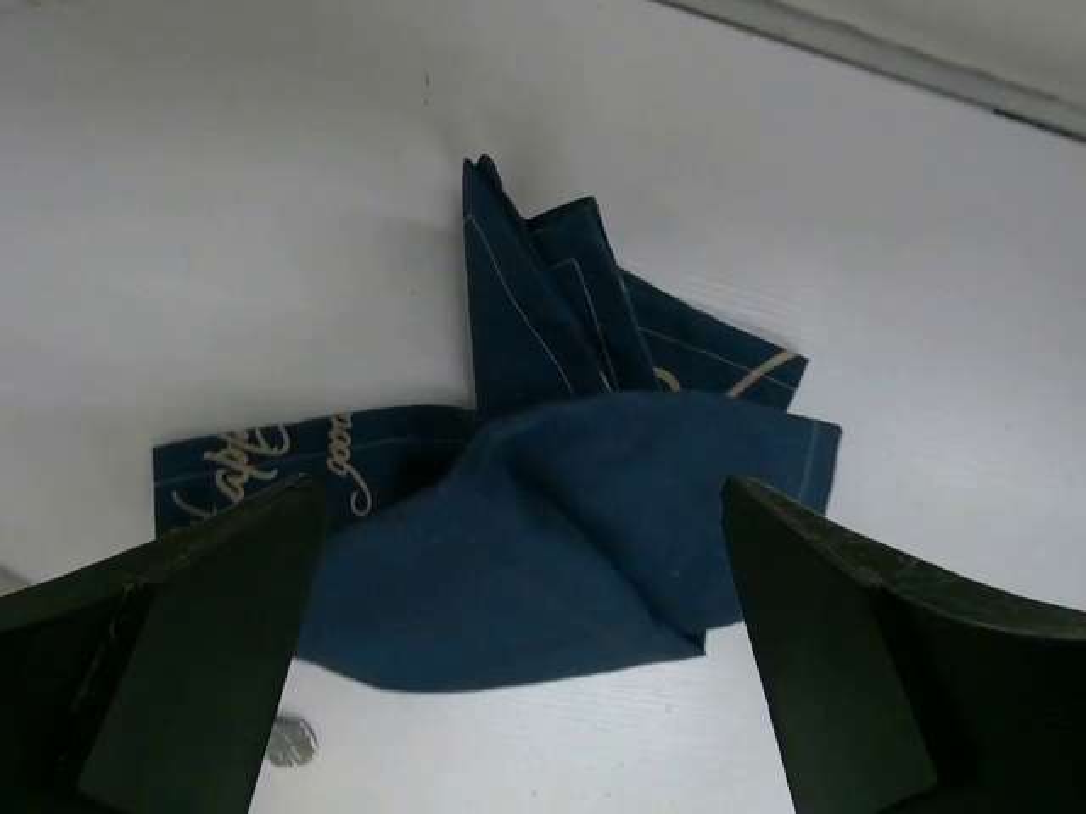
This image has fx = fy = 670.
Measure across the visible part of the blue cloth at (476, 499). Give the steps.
Physical size ≈ 22.9 cm
Opposite edges: (328, 667), (662, 292)
Size in the image = √((662 - 328)² + (667 - 292)²) = 502 px
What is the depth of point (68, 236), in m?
0.284
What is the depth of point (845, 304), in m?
0.354
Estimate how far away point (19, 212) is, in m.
0.279
